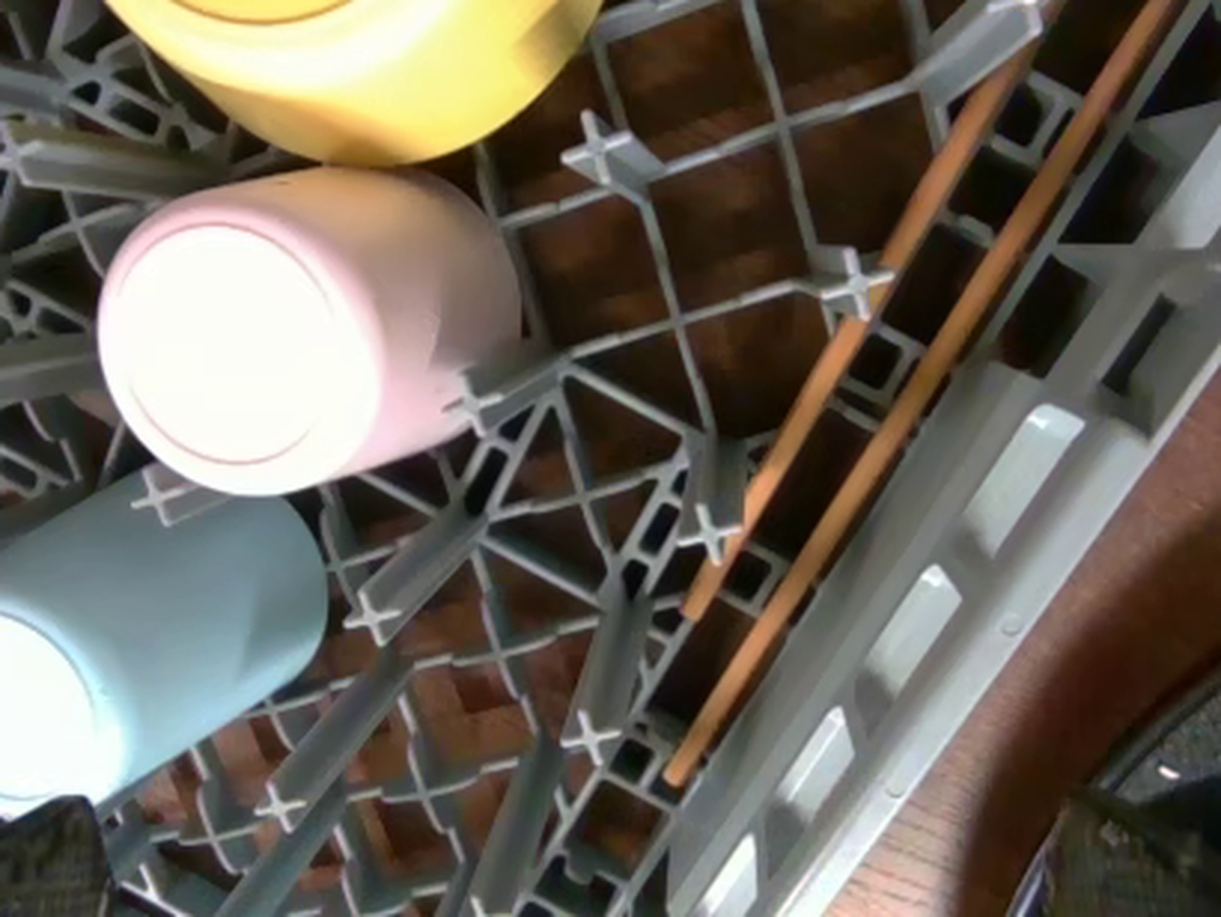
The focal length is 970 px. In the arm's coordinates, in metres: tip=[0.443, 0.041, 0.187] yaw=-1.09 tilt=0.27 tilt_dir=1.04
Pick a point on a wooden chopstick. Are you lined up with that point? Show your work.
Wooden chopstick: at (1156, 13)
Spot straight below the gripper: (677, 486)
Error right in the picture ≈ 0.087 m
Error up in the picture ≈ 0.104 m
Picture right, in the arm's axes = (cos(yaw), sin(yaw)) = (cos(-1.09), sin(-1.09)) = (0.462, -0.887)
Picture up, in the arm's axes = (-sin(yaw), cos(yaw)) = (0.887, 0.462)
Move = error right · picture right + error up · picture up = 0.087 · (0.462, -0.887) + 0.104 · (0.887, 0.462) = (0.132, -0.029) m
Goal = tip + move = (0.443, 0.041) + (0.132, -0.029) = (0.575, 0.012) m
Distance to move = √(0.132² + (-0.029)²) = 0.135 m
Lined up (within 0.02 m)? 0.135 ≥ 0.02, so no
